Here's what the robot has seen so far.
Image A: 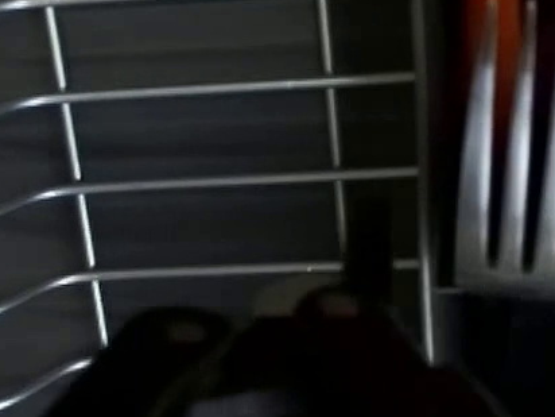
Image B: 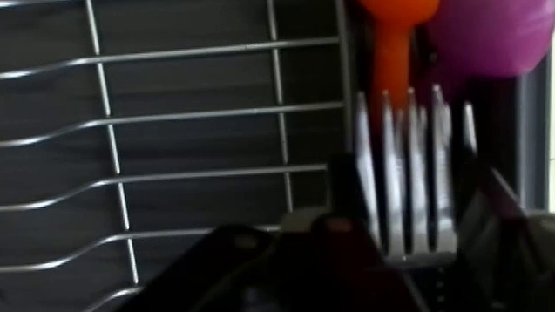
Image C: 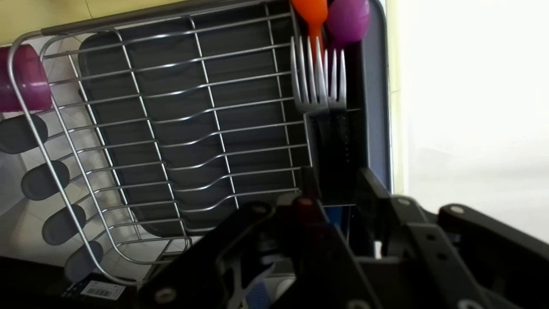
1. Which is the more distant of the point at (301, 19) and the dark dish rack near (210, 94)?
The dark dish rack near (210, 94).
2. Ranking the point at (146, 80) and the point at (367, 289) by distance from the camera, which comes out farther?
The point at (146, 80).
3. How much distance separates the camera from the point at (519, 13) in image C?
51.1 cm.
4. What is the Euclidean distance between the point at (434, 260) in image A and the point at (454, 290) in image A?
0.8 cm.
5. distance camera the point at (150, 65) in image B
31.2 cm.
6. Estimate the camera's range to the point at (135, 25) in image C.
36.1 cm.
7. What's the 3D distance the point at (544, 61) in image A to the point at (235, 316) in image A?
17.4 cm.
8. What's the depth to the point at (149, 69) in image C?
35.0 cm.
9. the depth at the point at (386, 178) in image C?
40.7 cm.
